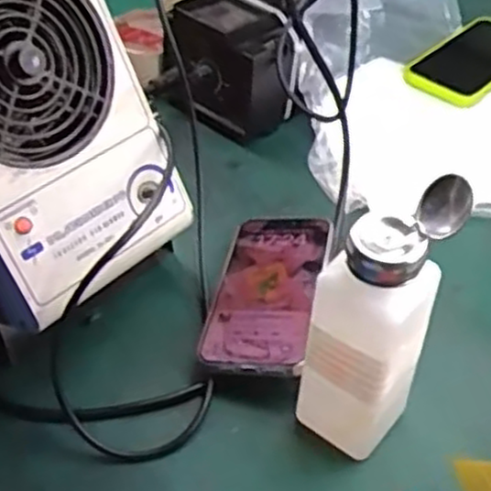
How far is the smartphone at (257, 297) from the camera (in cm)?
54.0
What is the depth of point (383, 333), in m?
0.39
